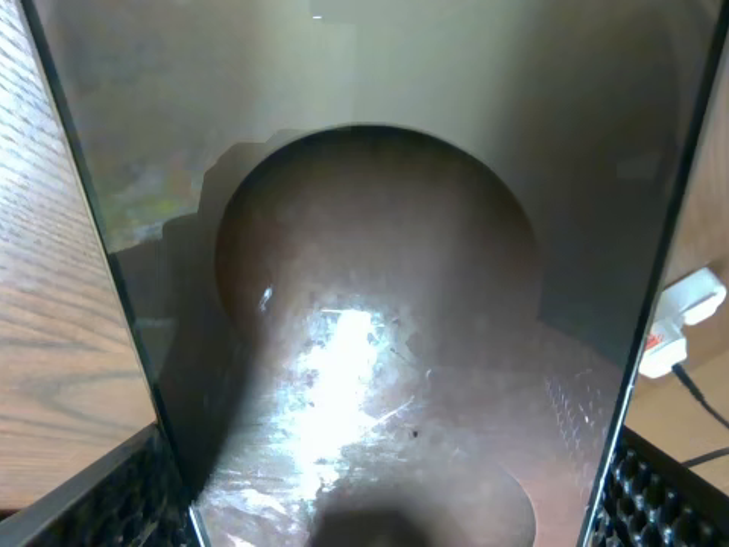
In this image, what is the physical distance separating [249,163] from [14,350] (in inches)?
9.07

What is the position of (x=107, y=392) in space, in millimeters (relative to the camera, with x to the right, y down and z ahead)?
(-145, 68, 290)

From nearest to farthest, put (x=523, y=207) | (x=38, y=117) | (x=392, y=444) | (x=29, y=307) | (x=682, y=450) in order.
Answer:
(x=523, y=207)
(x=392, y=444)
(x=38, y=117)
(x=29, y=307)
(x=682, y=450)

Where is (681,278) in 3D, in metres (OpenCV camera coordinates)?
(0.297, 0.005, 0.438)

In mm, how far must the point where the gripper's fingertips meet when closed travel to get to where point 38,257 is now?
175

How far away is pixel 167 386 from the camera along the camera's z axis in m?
0.086

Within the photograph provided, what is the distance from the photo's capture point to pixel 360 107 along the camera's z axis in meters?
0.062

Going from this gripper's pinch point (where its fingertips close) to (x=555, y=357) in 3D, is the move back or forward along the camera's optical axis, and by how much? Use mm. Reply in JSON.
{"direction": "back", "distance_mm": 17}

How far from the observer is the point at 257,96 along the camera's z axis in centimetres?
6.3

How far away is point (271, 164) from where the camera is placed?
6.7 cm

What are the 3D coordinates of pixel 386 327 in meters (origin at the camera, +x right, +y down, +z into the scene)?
(0.004, 0.008, 0.078)

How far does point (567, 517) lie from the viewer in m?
0.092

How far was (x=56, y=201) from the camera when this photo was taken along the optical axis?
18.4 centimetres

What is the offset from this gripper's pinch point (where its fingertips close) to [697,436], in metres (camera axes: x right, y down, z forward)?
(0.496, 0.213, 0.606)

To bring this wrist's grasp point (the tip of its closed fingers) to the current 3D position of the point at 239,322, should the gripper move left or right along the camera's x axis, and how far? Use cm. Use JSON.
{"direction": "left", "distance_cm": 2.6}

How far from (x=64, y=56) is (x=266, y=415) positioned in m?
0.060

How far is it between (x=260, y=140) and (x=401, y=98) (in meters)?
0.019

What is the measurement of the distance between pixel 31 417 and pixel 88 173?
278 mm

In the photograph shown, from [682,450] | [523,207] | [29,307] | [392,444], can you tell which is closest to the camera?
[523,207]

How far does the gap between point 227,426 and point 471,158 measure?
62mm

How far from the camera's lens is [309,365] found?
82 mm

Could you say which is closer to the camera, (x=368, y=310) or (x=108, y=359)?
(x=368, y=310)

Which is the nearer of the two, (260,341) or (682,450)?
(260,341)

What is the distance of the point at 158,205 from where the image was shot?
72 mm

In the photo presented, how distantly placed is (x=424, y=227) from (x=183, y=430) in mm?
58

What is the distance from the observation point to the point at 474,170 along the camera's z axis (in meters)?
0.065
